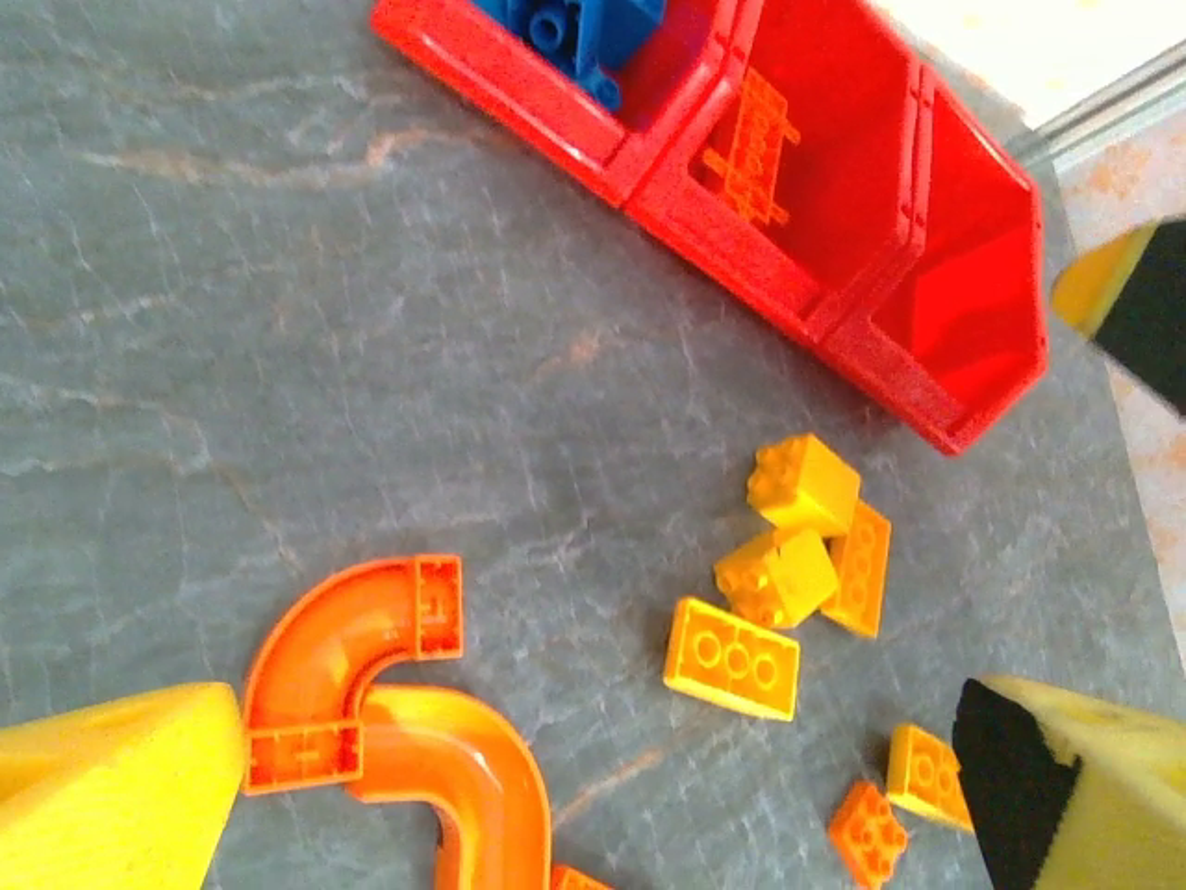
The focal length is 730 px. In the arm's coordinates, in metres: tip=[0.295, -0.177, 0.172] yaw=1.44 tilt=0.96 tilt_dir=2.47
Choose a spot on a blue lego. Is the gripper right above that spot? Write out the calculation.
Blue lego: at (586, 38)
Spot straight below the gripper: (298, 707)
Error right in the picture ~ 0.075 m
Error up in the picture ~ 0.261 m
Picture right, in the arm's axes = (cos(yaw), sin(yaw)) = (cos(1.44), sin(1.44)) = (0.130, 0.991)
Picture up, in the arm's axes = (-sin(yaw), cos(yaw)) = (-0.991, 0.130)
Move = error right * picture right + error up * picture up = 0.075 * (0.130, 0.991) + 0.261 * (-0.991, 0.130) = (-0.249, 0.108) m
Goal = tip + move = (0.295, -0.177) + (-0.249, 0.108) = (0.046, -0.069) m
Distance to move = sqrt((-0.249)**2 + 0.108**2) = 0.271 m
Lined up (within 0.02 m)? 0.271 >= 0.02, so no
